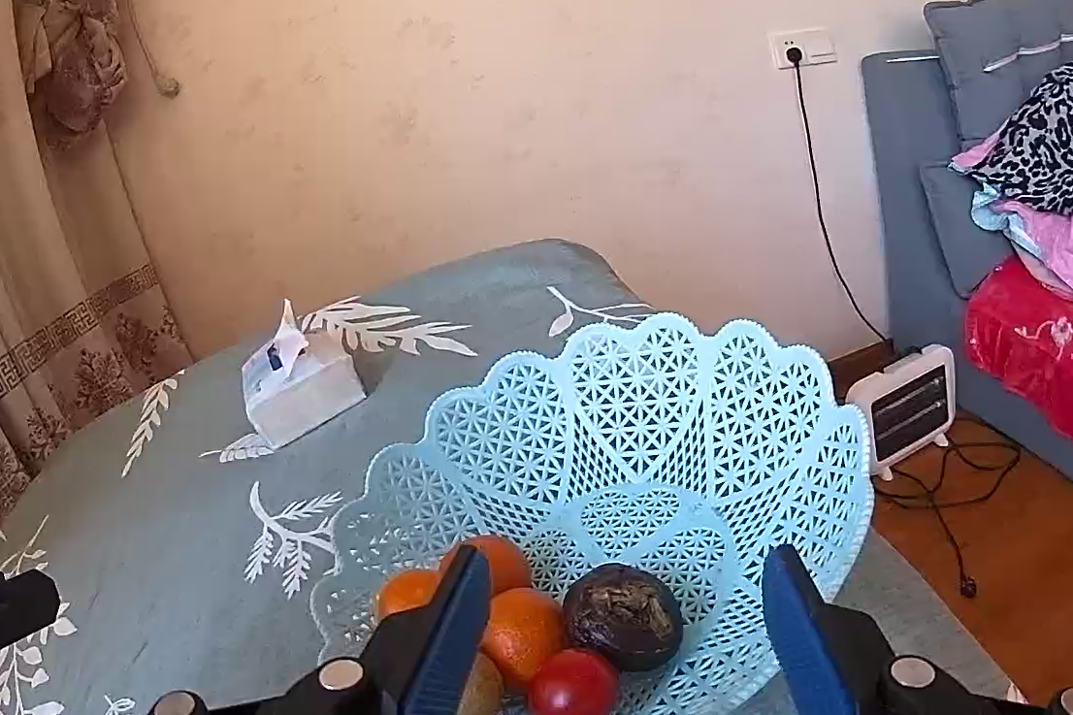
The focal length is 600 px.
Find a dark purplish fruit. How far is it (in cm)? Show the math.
Location: (619, 611)
Edge pixels: (571, 586), (679, 647)
Size in the image = √((679 - 571)² + (647 - 586)²) = 124 px
Real size ≈ 4.2 cm
Depth = focal length × real size / size in the image = 600 × 4.2 / 124 = 20.3 cm
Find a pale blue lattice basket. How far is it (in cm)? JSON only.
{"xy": [663, 449], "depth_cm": 28.3}
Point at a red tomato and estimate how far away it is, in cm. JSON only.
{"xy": [570, 695], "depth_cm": 16.8}
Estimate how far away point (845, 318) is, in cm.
153.6
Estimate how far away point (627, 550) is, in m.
0.249
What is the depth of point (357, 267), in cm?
113.7
